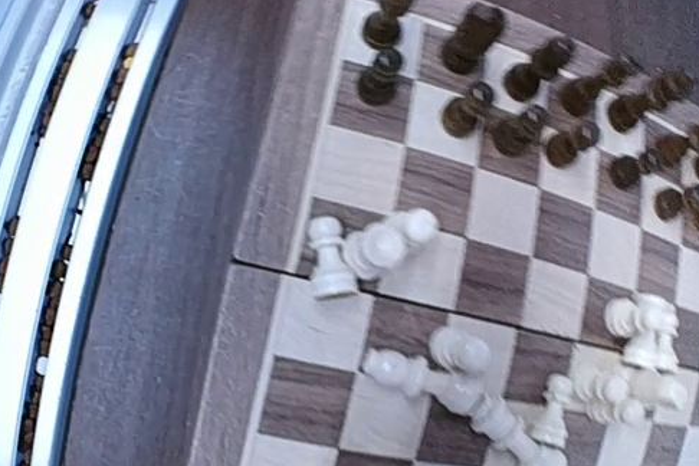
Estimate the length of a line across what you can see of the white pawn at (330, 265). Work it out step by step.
Physical span ≈ 2.9 cm
Edge pixels: (322, 216), (336, 297)
Span in pixels = √((336 − 322)² + (297 − 216)²) = 82 px
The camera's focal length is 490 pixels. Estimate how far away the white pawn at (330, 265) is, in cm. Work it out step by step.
Depth = focal length × physical span ÷ span in pixels = 490 × 2.9 ÷ 82 = 17.3 cm
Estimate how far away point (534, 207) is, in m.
0.180
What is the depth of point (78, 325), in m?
0.196
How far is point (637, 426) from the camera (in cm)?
17.8
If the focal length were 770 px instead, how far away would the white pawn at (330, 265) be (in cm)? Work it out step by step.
Depth = focal length × physical span ÷ span in pixels = 770 × 2.9 ÷ 82 = 27.2 cm
